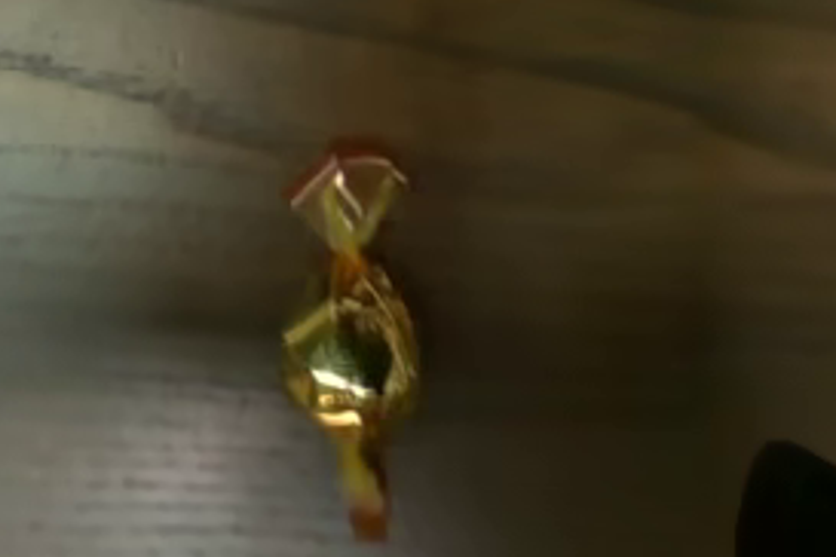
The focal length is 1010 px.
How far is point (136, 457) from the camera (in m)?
0.163
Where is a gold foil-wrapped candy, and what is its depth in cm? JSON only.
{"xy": [350, 338], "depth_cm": 15.2}
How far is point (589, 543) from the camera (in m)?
0.163
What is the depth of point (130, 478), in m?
0.163
